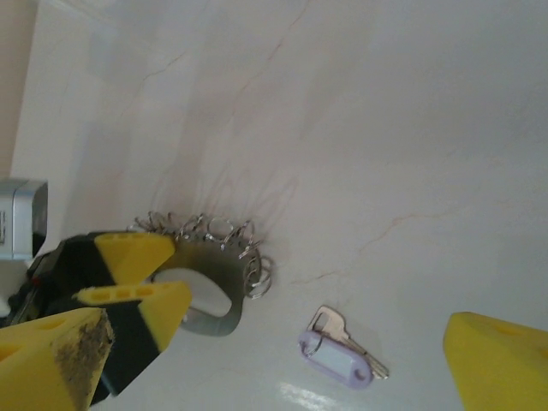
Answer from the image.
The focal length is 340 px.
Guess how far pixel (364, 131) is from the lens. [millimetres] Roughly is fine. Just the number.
212
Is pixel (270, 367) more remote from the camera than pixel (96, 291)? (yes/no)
Yes
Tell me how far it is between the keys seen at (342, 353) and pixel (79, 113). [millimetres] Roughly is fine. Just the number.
467
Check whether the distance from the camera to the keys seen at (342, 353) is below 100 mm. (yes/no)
No
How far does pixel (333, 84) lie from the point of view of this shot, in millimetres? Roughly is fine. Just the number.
229
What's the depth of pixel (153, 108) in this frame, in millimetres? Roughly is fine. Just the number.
356
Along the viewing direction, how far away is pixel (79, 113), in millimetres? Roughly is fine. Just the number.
468
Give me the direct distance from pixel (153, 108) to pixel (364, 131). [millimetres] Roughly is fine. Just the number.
241
